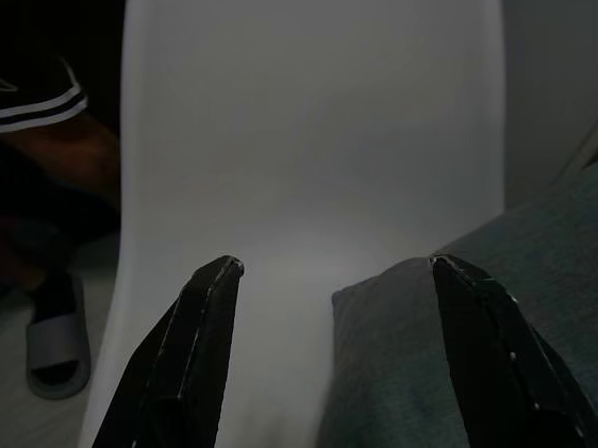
Operator: What's the additional depth of the point at (83, 266) compared with the point at (198, 28)? (Unit: mm) A rough figure will do.
Robot: Around 588 mm, I think.
Operator: closer to camera: the point at (514, 375) or the point at (48, 250)?
Robot: It's the point at (514, 375).
Operator: When you look at this photo, can you tell me which of the two, the point at (190, 403) or the point at (259, 142), is positioned farther away from the camera that took it?
Robot: the point at (259, 142)
Operator: The point at (567, 411) — depth? (Unit: mm) A rough figure will do.
Robot: Looks like 65 mm.
Operator: how far the point at (514, 375) from the point at (259, 142)
(Unit: mm) A rough figure will do.
Robot: I get 393 mm.
Operator: distance the point at (567, 411) and the point at (190, 403)
(Unit: mm) A rough figure will do.
Robot: ~59 mm
Operator: How much is the distance from the point at (48, 250) to the point at (198, 28)? (Unit: mm) A rough figure will do.
Robot: Close to 724 mm.
